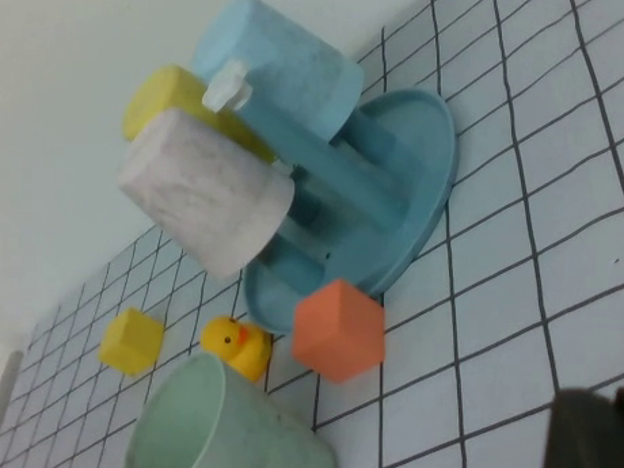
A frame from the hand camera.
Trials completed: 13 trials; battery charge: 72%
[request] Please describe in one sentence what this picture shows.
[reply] The picture shows a tilted view of a white surface marked with a dark grid, on which there are several cups on a blue stand, a pale green cup, two coloured blocks and a small yellow rubber duck.
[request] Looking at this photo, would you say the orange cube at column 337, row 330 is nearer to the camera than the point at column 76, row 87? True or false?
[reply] True.
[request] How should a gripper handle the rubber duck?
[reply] It should grasp the duck gently around its body, without squeezing hard.
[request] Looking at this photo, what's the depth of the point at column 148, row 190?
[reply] 43.1cm.
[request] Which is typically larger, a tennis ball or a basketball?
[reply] A basketball
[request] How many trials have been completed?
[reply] 13 trials
